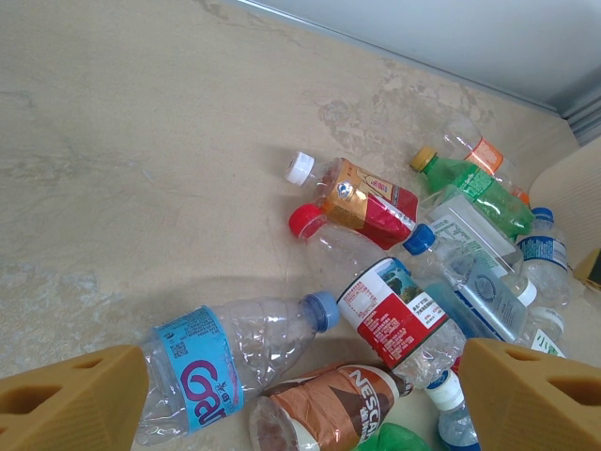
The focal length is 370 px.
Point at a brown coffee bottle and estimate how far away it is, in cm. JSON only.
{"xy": [329, 404], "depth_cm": 24.0}
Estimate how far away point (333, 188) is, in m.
0.33
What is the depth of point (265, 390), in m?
0.25
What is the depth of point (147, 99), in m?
0.34
